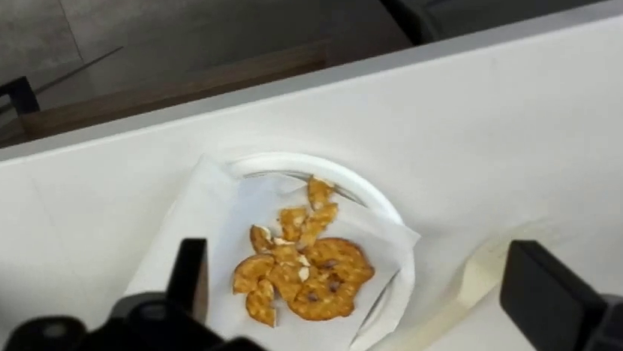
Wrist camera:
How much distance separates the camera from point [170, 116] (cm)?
31.3 centimetres or so.

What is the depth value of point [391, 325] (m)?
Estimated at 0.334 metres.

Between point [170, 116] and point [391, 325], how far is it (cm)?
roughly 18.1 centimetres

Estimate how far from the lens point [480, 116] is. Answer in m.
Somewhere near 0.300 metres.

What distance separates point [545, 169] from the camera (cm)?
Approximately 31.0 centimetres.

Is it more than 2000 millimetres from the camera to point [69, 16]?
No

